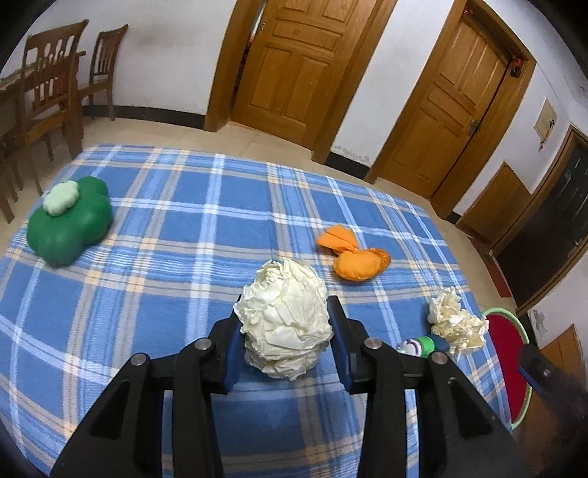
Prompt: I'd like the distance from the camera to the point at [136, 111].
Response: 137cm

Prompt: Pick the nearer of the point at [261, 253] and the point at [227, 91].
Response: The point at [261, 253]

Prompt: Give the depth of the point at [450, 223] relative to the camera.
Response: 185cm

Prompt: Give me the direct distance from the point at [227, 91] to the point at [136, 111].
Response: 85cm

